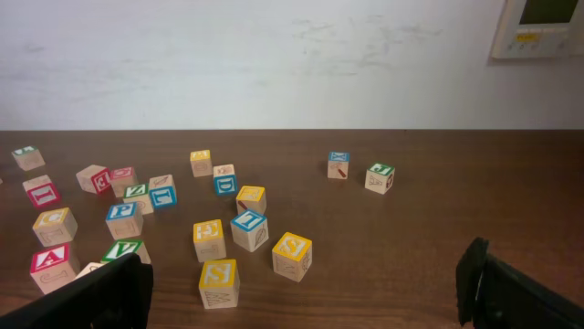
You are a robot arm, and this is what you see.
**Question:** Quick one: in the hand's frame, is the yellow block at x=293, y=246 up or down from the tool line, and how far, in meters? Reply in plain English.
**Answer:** It's 0.126 meters down in the gripper's frame.

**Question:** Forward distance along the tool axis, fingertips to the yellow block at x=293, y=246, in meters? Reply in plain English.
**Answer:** Approximately 0.162 meters.

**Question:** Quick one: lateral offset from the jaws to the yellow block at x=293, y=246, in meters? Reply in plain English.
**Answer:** Around 0.003 meters to the right.

